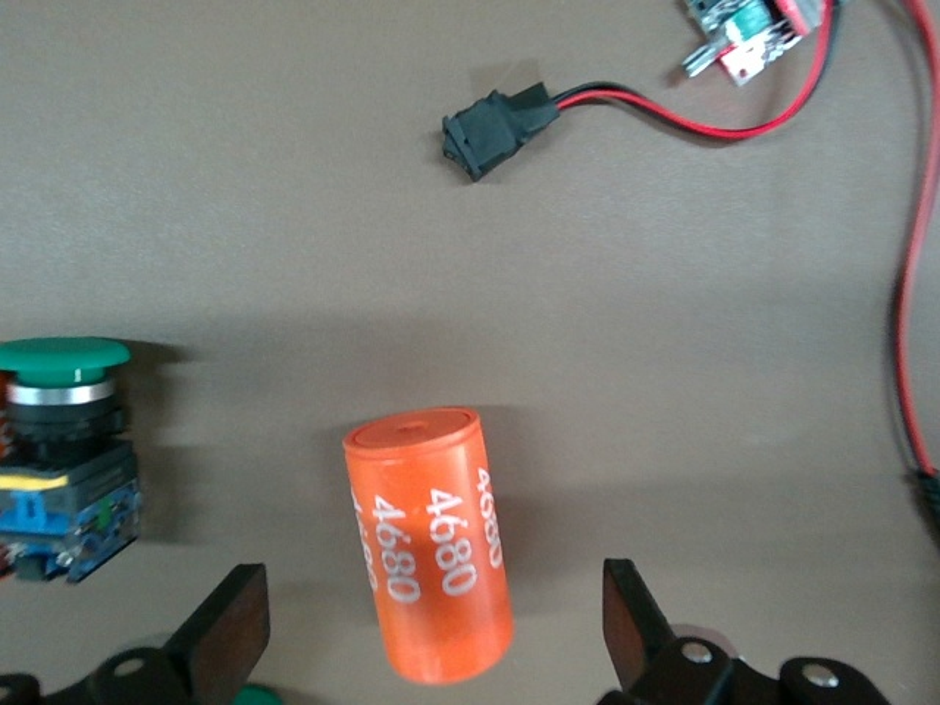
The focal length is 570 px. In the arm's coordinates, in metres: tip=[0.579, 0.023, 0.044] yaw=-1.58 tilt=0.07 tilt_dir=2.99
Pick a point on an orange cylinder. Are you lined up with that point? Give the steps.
Orange cylinder: at (431, 545)
Spot straight below the gripper: (441, 554)
Error right in the image: about -0.003 m
Error up in the image: about 0.004 m
Image right, in the arm's axes = (cos(yaw), sin(yaw)) = (cos(-1.58), sin(-1.58)) = (-0.009, -1.000)
Image up, in the arm's axes = (-sin(yaw), cos(yaw)) = (1.000, -0.009)
Move = error right * image right + error up * image up = -0.003 * (-0.009, -1.000) + 0.004 * (1.000, -0.009) = (0.004, 0.003) m
New position = tip + move = (0.579, 0.023) + (0.004, 0.003) = (0.583, 0.026) m
Distance to move = sqrt(0.004^2 + 0.003^2) = 0.005 m
Lined up (within 0.02 m)? 0.005 < 0.02, so yes
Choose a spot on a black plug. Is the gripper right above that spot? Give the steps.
Black plug: at (495, 127)
Spot straight below the gripper: (441, 554)
Error right in the image: about 0.020 m
Error up in the image: about 0.133 m
Image right, in the arm's axes = (cos(yaw), sin(yaw)) = (cos(-1.58), sin(-1.58)) = (-0.009, -1.000)
Image up, in the arm's axes = (-sin(yaw), cos(yaw)) = (1.000, -0.009)
Move = error right * image right + error up * image up = 0.020 * (-0.009, -1.000) + 0.133 * (1.000, -0.009) = (0.133, -0.021) m
New position = tip + move = (0.579, 0.023) + (0.133, -0.021) = (0.712, 0.002) m
Distance to move = sqrt(0.133^2 + (-0.021)^2) = 0.135 m
Lined up (within 0.02 m)? 0.135 >= 0.02, so no
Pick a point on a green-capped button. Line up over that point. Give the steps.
Green-capped button: at (60, 441)
Spot straight below the gripper: (441, 554)
Error right in the image: about -0.126 m
Error up in the image: about 0.035 m
Image right, in the arm's axes = (cos(yaw), sin(yaw)) = (cos(-1.58), sin(-1.58)) = (-0.009, -1.000)
Image up, in the arm's axes = (-sin(yaw), cos(yaw)) = (1.000, -0.009)
Move = error right * image right + error up * image up = -0.126 * (-0.009, -1.000) + 0.035 * (1.000, -0.009) = (0.036, 0.126) m
New position = tip + move = (0.579, 0.023) + (0.036, 0.126) = (0.615, 0.149) m
Distance to move = sqrt(0.036^2 + 0.126^2) = 0.131 m
Lined up before moving (within 0.02 m)? 0.131 >= 0.02, so no
